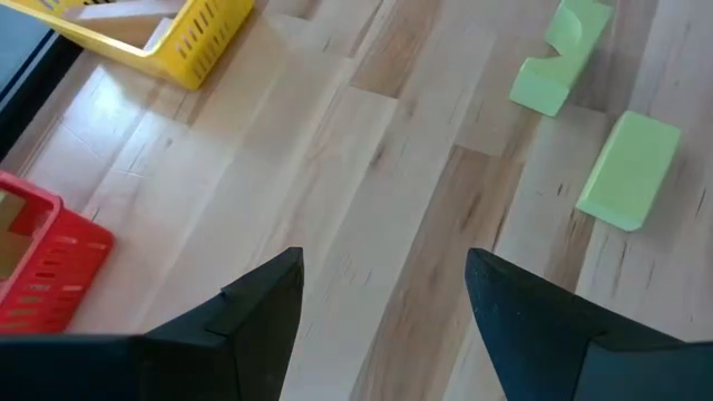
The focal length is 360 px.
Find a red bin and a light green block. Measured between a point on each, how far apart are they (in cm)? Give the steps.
Red bin: at (42, 290), depth ≈ 20.1 cm
Light green block: at (635, 159), depth ≈ 19.2 cm
Gap across the image ≈ 33.5 cm
Depth gap = 20.1 - 19.2 = 0.9 cm
Straight-line distance = sqrt(gap across the image^2 + depth gap^2) = sqrt(33.5^2 + 0.9^2) = 33.5 cm
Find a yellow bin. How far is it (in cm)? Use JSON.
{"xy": [182, 59], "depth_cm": 23.9}
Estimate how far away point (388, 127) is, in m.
0.24
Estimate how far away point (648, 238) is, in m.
0.19
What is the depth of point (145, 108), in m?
0.28
